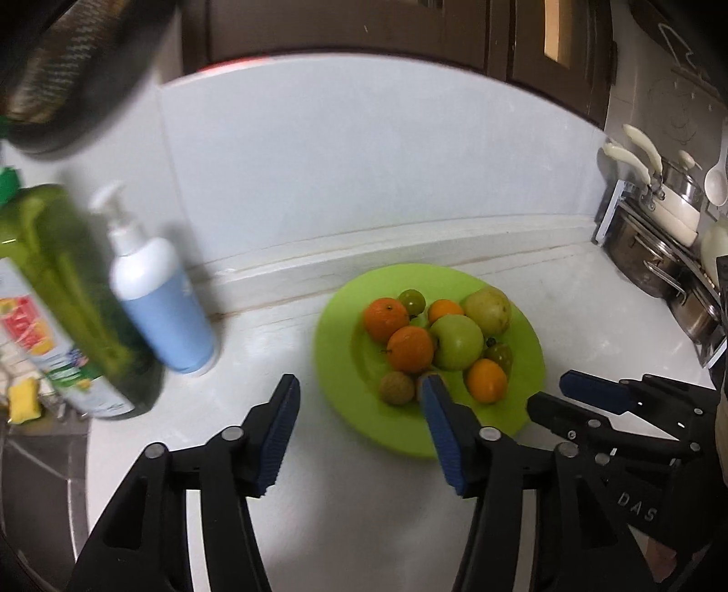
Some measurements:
The spot at (534, 213) further away than the spot at (278, 288)?
Yes.
How far does the spot at (329, 181) lie from the point of view of this shot (centimeters)? Roughly is fine. Digits only.
25
Is the spot at (317, 74) nearer than 30 centimetres to the camera or not?
Yes.
Quick one: depth of the spot at (325, 440) (centimeters)? Roughly is fine. Digits only.
20
Distance between the spot at (456, 82) and the spot at (485, 351) please
[centimeters] Roughly is fine. Digits only.
27
What's the distance to the spot at (485, 351) from the camera position (centimeters)? Roughly is fine. Digits only.
24
